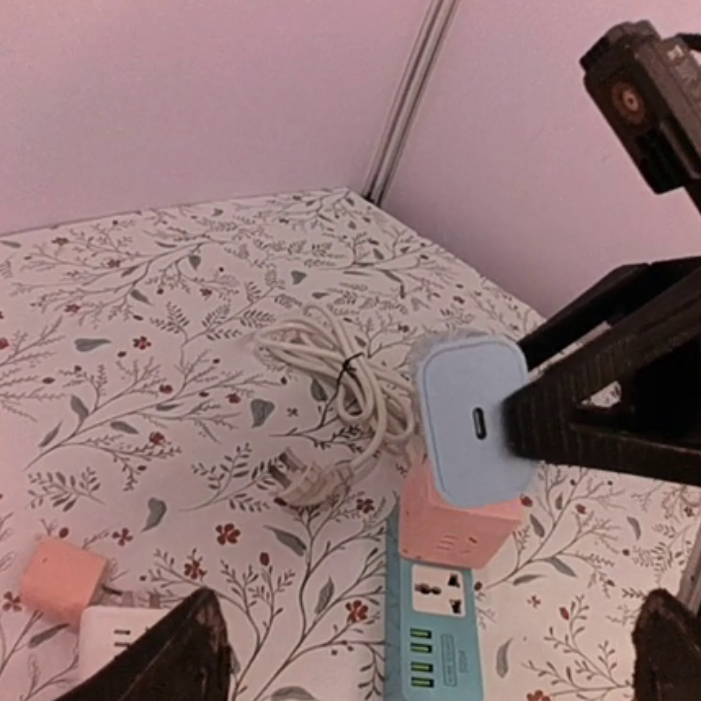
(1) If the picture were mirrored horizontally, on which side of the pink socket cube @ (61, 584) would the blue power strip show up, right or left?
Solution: Left
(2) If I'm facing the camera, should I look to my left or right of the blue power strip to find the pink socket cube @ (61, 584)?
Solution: Right
